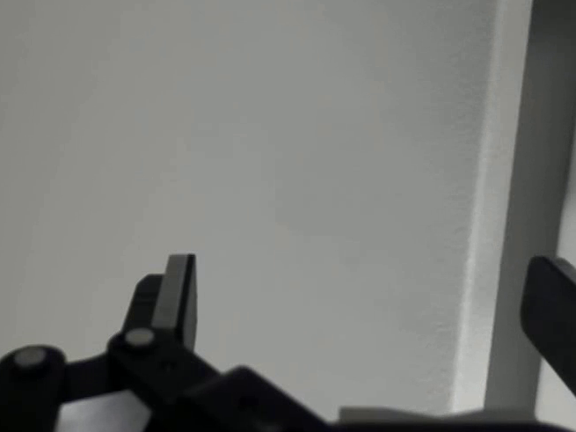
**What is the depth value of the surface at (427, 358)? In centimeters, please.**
20.1

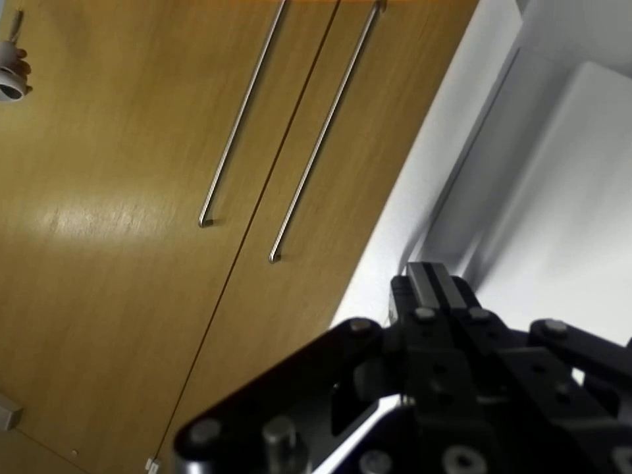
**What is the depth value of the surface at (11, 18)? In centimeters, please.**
127.4

